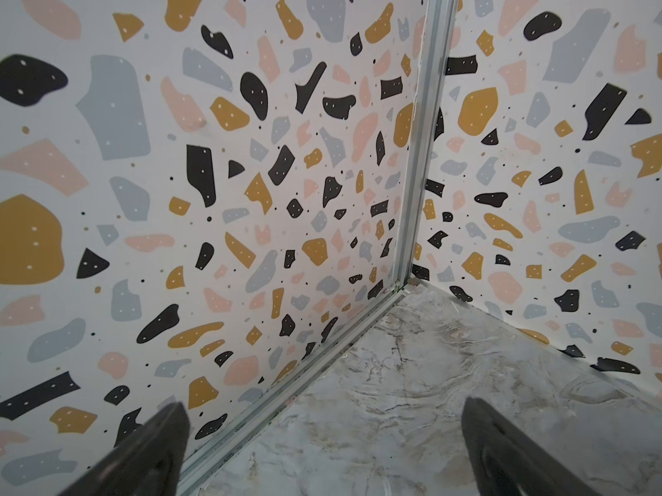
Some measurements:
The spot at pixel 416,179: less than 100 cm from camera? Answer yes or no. Yes
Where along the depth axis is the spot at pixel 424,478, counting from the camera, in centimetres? 32.7 cm
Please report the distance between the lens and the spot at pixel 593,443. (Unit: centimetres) 35.7 cm
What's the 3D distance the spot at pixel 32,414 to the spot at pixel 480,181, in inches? 25.1 in
